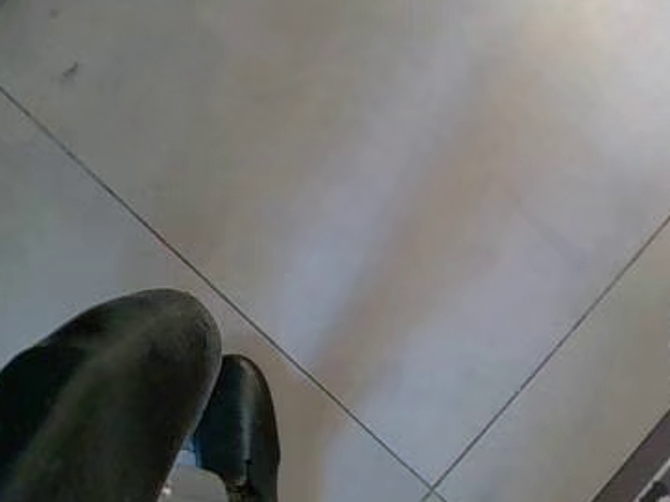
* **point (246, 161) z distance from camera (centimeters):** 66
* **point (648, 24) observed depth (centimeters):** 65
* **estimated depth of point (322, 382) (centimeters):** 65
* **distance camera to point (314, 133) (centimeters):** 66
* **point (47, 250) depth (from camera) (centimeters):** 67
